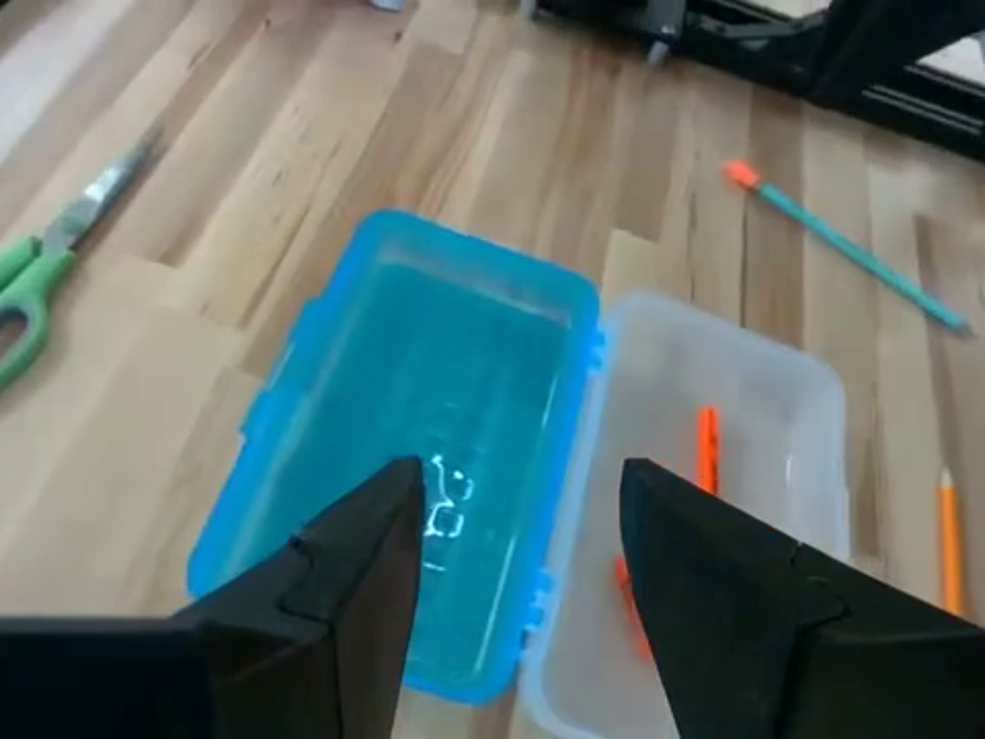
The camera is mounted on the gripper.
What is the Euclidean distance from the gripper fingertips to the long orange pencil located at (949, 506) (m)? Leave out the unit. 0.370
